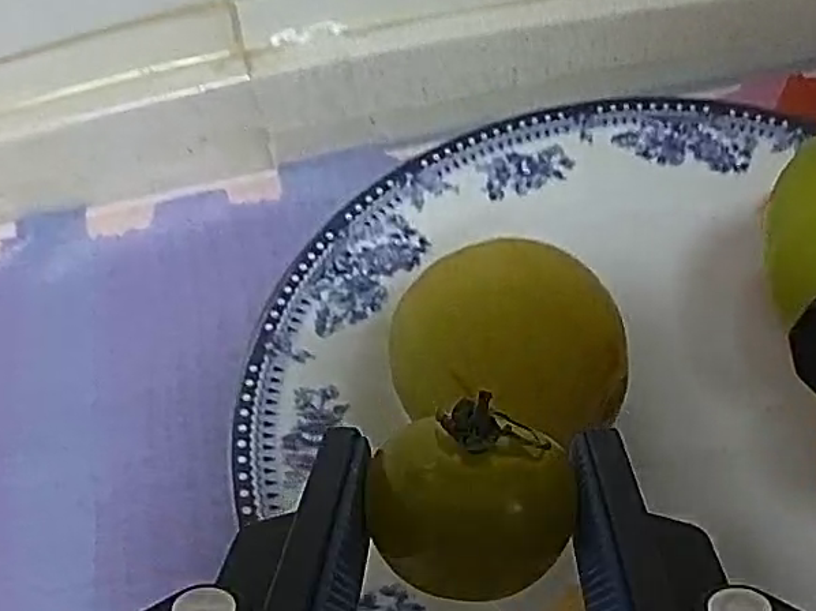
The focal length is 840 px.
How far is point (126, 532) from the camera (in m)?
0.17
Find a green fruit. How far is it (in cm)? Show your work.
Location: (513, 319)
Edges: (393, 312), (626, 357)
Apparent span = sqrt((626 - 393)**2 + (357 - 312)**2) = 237 px
True span ~ 4.8 cm
Distance from the camera = focal length * true span / apparent span = 840 * 4.8 / 237 = 17.0 cm
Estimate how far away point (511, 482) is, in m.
0.10
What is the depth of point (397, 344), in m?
0.17
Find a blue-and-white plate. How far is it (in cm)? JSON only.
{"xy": [650, 190], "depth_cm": 24.5}
